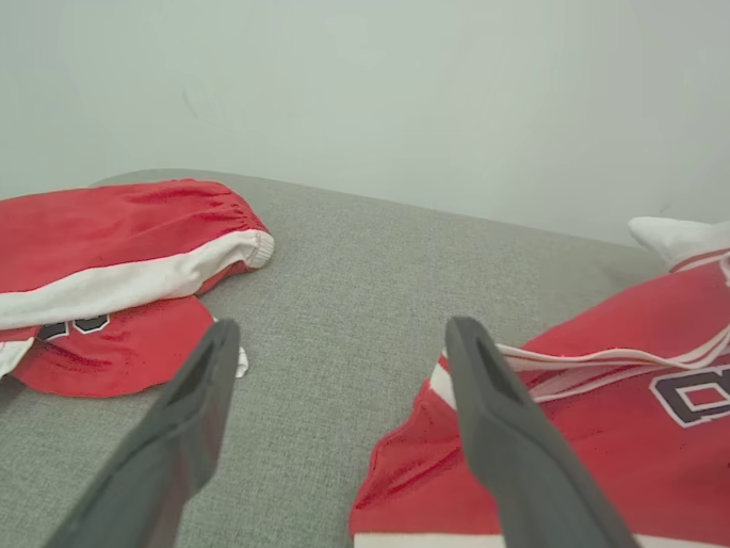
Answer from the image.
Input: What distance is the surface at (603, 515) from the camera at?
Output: 6.5 cm.
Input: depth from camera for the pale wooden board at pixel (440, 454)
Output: Not in view.
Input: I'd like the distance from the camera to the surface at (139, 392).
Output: 22.9 cm.
